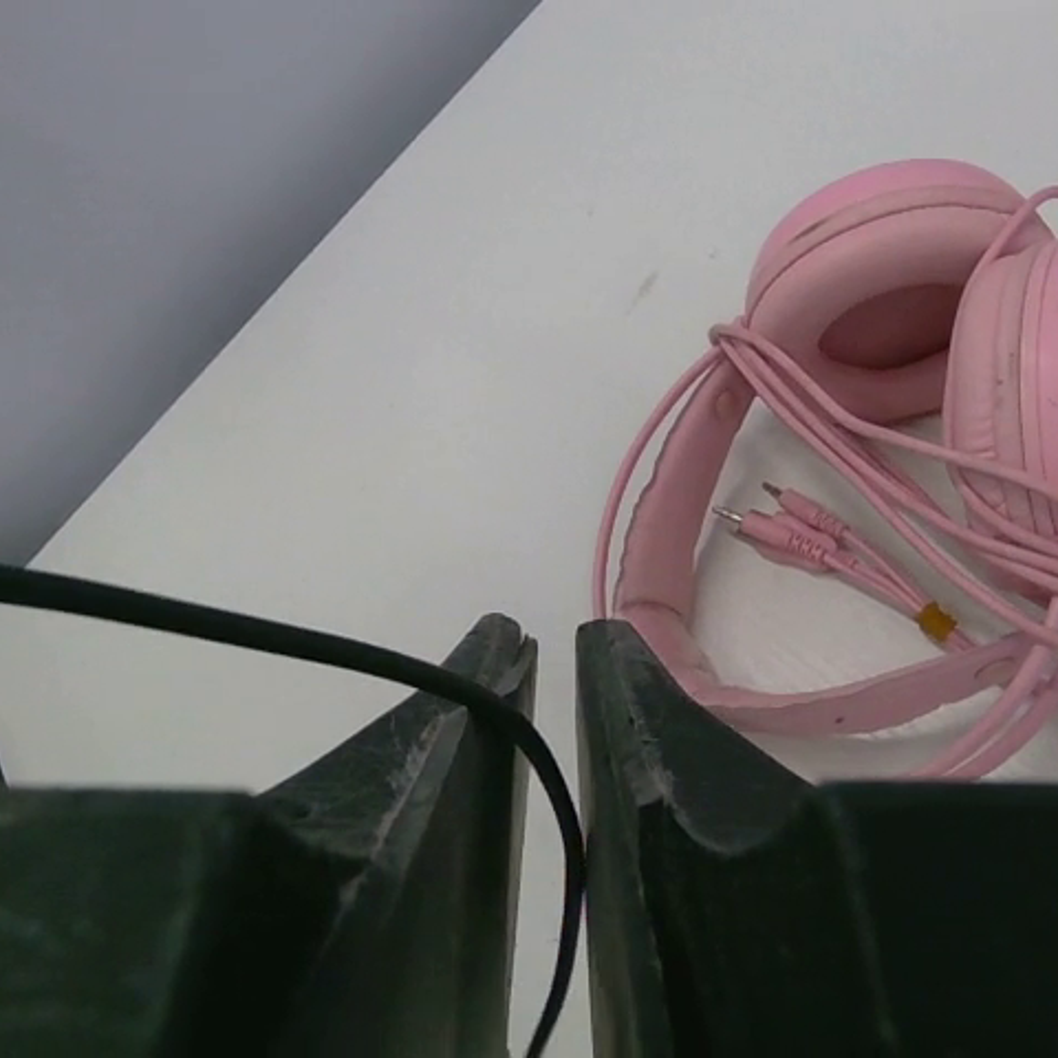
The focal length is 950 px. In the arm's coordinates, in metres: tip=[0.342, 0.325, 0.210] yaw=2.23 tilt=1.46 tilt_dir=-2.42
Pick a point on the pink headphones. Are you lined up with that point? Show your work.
Pink headphones: pixel (915, 263)
Going straight down, the gripper lands at: (856, 888)
Offset right in the picture ~ 0.067 m
Offset up in the picture ~ 0.160 m
Picture right, in the arm's axes = (cos(yaw), sin(yaw)) = (cos(2.23), sin(2.23)) = (-0.612, 0.790)
Picture up, in the arm's axes = (-sin(yaw), cos(yaw)) = (-0.790, -0.612)
Move = offset right * picture right + offset up * picture up = 0.067 * (-0.612, 0.790) + 0.160 * (-0.790, -0.612) = (-0.167, -0.045) m
New position = tip + move = (0.342, 0.325) + (-0.167, -0.045) = (0.175, 0.280) m
Length of the move = sqrt((-0.167)**2 + (-0.045)**2) = 0.173 m
Lined up (within 0.02 m)? 0.173 >= 0.02, so no
